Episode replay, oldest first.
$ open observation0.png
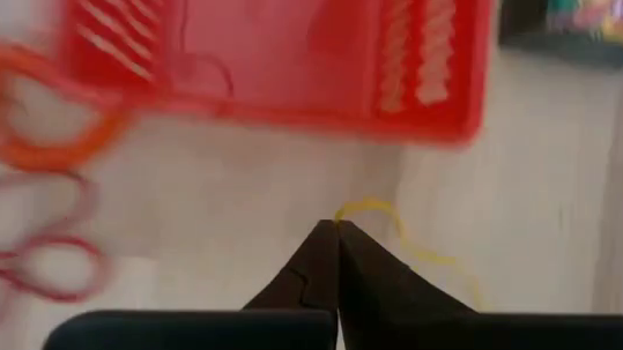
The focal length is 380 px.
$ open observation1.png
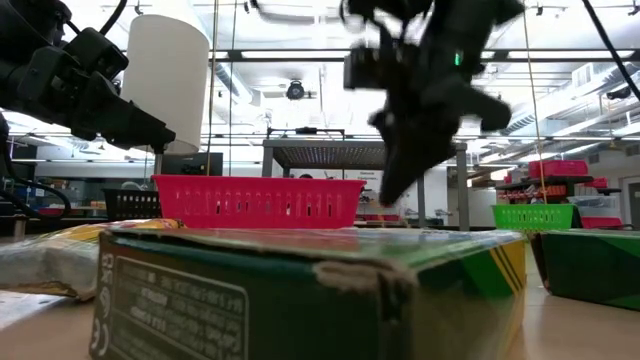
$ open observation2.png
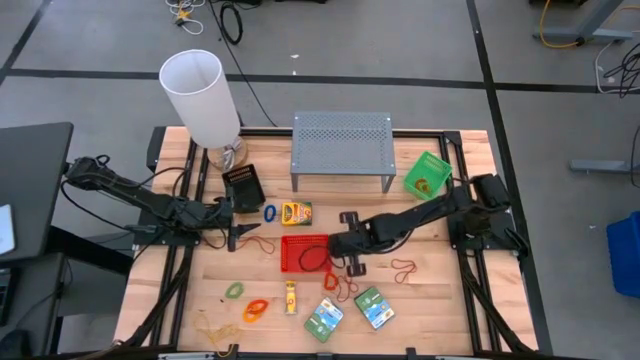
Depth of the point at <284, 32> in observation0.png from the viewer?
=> 6.1 in
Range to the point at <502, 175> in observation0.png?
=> 7.1 in
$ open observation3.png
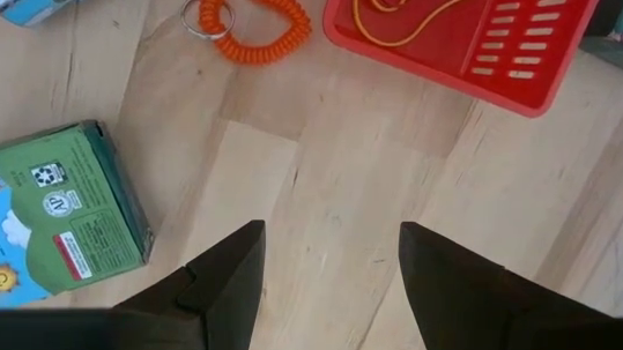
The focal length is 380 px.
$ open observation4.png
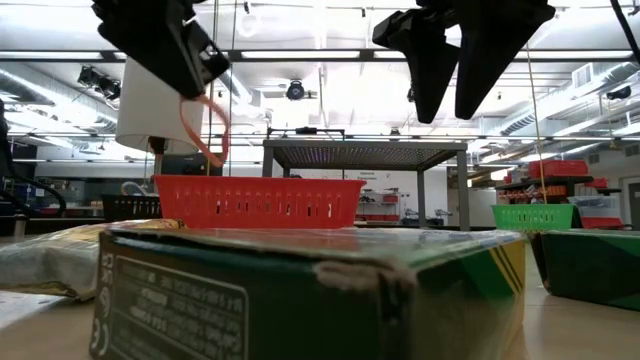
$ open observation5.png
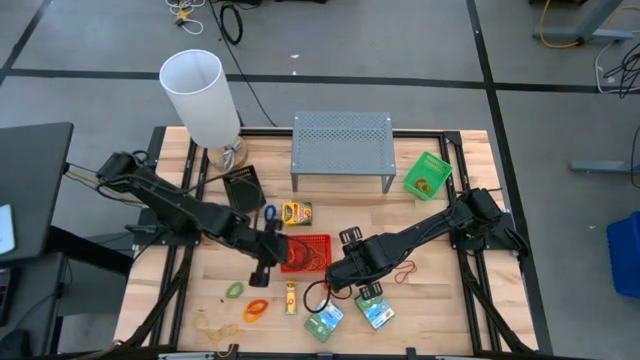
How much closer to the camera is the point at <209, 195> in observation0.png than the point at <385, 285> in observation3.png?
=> 4.0 in
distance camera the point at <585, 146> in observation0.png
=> 7.5 in
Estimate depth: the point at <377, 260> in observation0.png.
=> 3.1 in
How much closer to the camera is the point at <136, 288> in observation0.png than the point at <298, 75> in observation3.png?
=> 2.2 in
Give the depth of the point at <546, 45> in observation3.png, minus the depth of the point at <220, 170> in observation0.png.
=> 1.0 in
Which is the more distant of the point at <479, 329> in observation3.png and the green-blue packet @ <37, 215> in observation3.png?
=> the green-blue packet @ <37, 215> in observation3.png
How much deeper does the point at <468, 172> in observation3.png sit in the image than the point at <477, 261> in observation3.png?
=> 6.4 in
